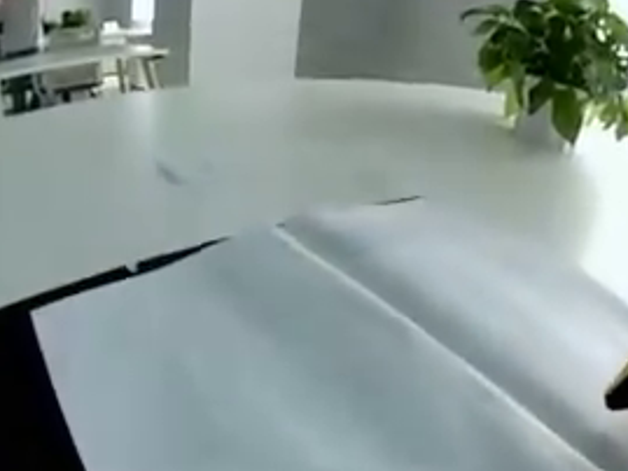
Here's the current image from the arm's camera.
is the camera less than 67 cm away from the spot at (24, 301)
Yes.
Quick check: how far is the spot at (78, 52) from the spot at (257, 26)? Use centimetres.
106.5 cm.
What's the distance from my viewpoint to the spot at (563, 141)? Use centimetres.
84.3 cm.
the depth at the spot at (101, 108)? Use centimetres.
84.0 cm.
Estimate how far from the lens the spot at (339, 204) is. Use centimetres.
44.3 cm.
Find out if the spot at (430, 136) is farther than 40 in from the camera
No.
